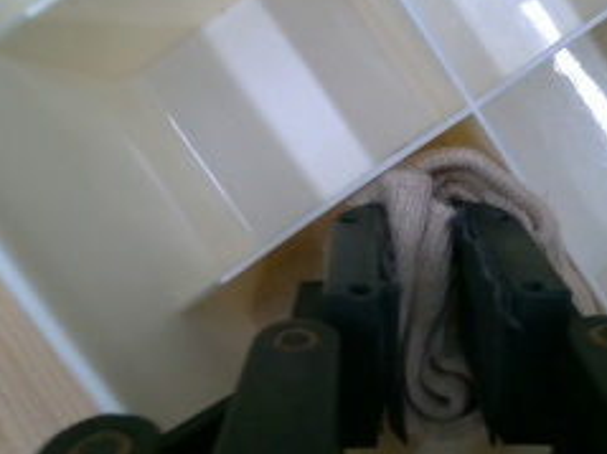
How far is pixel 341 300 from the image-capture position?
2.92 inches

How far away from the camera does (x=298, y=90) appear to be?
14.5 cm

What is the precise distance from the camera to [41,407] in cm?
16.7

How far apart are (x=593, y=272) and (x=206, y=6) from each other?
12.0 centimetres

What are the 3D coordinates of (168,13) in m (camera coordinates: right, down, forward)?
(-0.030, -0.049, 0.130)

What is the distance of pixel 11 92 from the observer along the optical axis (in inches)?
3.96

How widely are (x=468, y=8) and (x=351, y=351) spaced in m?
0.10

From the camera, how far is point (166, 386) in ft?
0.28

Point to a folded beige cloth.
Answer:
(433, 287)

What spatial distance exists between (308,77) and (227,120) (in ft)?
0.08

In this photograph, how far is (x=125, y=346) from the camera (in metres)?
0.09

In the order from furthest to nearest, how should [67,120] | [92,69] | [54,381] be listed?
[54,381] → [92,69] → [67,120]

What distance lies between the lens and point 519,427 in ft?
0.24

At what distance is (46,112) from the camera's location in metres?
0.11

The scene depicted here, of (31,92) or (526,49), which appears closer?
(31,92)

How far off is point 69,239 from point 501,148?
0.10 metres

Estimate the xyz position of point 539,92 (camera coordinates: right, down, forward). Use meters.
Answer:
(0.061, -0.035, 0.136)

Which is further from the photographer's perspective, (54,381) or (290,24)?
(54,381)
